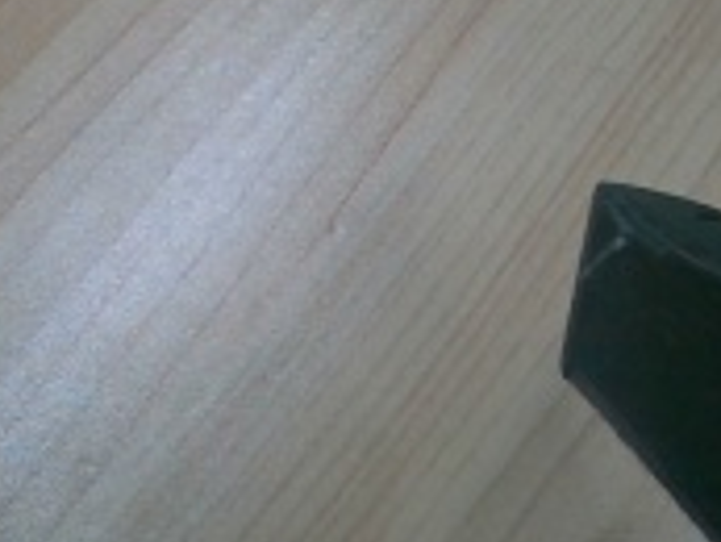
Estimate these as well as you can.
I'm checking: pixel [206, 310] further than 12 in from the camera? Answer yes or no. No.
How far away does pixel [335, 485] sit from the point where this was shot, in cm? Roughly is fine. Estimated at 12 cm.
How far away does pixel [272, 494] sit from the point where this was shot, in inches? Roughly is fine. Depth: 5 in.
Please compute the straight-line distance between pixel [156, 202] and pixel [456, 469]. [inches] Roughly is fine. Best guess: 2 in.
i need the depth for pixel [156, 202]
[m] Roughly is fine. Close to 0.13 m.
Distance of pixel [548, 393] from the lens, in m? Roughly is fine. Estimated at 0.13 m.
